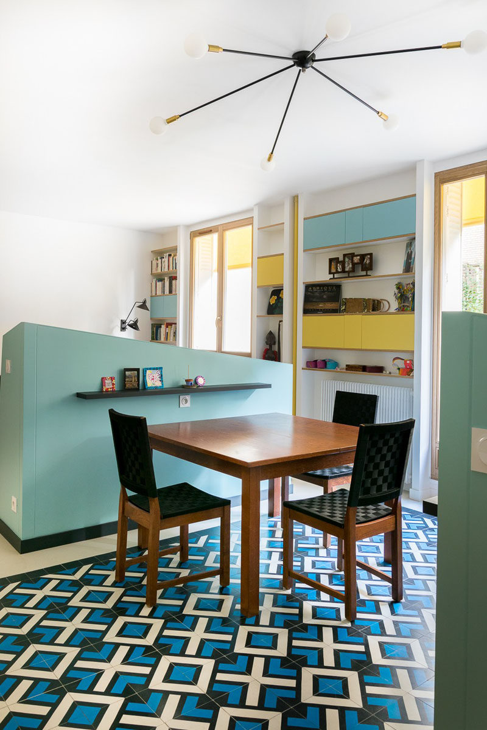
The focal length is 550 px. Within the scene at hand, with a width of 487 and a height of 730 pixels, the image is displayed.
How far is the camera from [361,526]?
2.67 meters

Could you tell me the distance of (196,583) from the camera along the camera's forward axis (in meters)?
3.00

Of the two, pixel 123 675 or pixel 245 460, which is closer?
pixel 123 675

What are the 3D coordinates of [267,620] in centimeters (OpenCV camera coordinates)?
(11, 122, 260)

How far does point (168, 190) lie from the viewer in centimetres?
577

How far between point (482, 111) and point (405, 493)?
3137mm

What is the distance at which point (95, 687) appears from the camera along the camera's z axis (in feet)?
6.81

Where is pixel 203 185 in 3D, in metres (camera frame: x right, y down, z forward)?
(-0.41, -1.85, 5.59)

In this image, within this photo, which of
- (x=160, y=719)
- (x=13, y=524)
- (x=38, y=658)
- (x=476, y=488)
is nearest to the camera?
(x=476, y=488)

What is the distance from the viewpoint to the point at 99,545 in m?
3.49

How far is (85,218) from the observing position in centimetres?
712

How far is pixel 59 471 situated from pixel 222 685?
6.11 ft

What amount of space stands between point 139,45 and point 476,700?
320cm

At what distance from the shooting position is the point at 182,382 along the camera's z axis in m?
4.06

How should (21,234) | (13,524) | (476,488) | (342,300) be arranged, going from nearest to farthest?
(476,488), (13,524), (342,300), (21,234)

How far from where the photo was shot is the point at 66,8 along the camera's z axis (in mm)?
2596

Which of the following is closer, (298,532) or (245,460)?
(245,460)

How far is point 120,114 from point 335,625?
3503mm

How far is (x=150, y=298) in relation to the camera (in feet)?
27.0

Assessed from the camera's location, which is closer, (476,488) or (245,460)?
(476,488)

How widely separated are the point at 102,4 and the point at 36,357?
1942 mm

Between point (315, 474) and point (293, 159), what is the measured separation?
2.77 metres

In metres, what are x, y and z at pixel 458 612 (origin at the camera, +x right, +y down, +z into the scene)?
(0.57, 0.66, 1.45)
